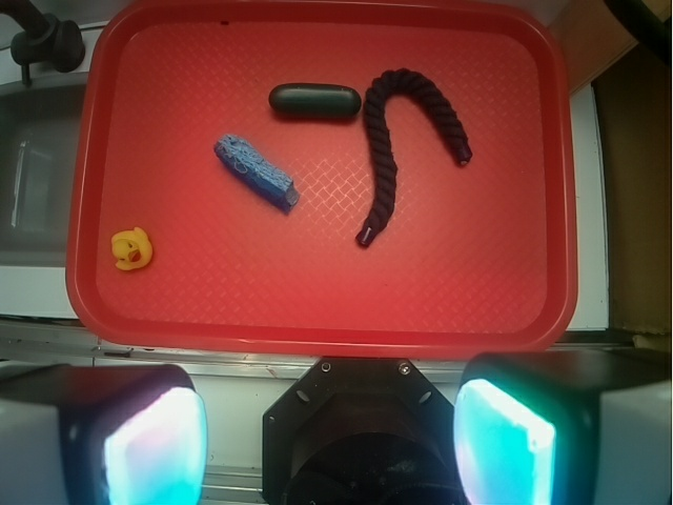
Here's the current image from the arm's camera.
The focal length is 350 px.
Measure the large red-orange plastic tray at (317, 317) to pixel (659, 276), straight line. In millimetres, please. Just the number.
Answer: 265
How far does pixel (618, 328) lie from the point of view of this shot? In millimetres, please. Just the number.
Answer: 271
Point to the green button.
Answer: Not in view
